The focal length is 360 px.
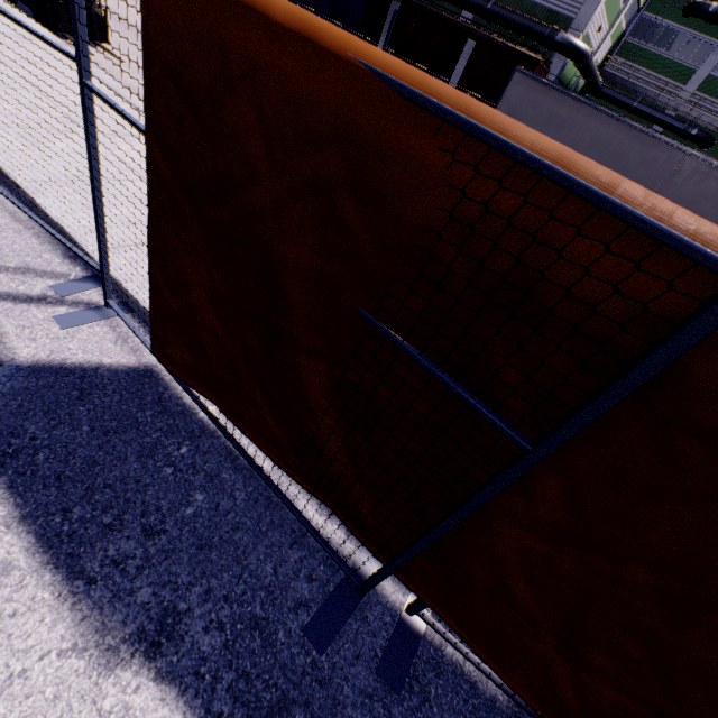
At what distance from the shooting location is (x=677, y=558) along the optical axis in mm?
1099

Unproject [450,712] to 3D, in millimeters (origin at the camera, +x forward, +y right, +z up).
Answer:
(1910, 486, -1883)

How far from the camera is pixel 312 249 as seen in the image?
4.46 feet

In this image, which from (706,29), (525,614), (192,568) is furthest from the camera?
(706,29)

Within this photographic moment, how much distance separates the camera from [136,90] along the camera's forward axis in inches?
287

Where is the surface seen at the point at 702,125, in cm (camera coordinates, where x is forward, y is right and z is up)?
(3341, 3200, 2177)

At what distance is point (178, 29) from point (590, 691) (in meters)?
3.03

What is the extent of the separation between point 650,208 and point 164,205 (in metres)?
1.87

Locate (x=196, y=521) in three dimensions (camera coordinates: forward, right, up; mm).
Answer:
(2111, -953, -953)

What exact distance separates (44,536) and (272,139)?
218 centimetres

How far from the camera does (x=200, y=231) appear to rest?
1651 mm

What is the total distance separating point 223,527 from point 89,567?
644 millimetres

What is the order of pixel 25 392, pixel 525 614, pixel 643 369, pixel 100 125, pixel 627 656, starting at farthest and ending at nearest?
pixel 100 125 → pixel 25 392 → pixel 525 614 → pixel 627 656 → pixel 643 369

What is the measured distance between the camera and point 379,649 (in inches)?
78.6

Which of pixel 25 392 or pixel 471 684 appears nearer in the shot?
pixel 471 684

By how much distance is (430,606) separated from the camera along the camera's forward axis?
6.27 feet

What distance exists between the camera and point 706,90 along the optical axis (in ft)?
107

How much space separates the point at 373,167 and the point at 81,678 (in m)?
2.35

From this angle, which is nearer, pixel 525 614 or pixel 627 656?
pixel 627 656

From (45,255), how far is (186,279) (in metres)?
2.30

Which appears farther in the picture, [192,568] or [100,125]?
[100,125]

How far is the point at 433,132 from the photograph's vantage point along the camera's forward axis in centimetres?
99

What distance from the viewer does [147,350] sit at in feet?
9.27
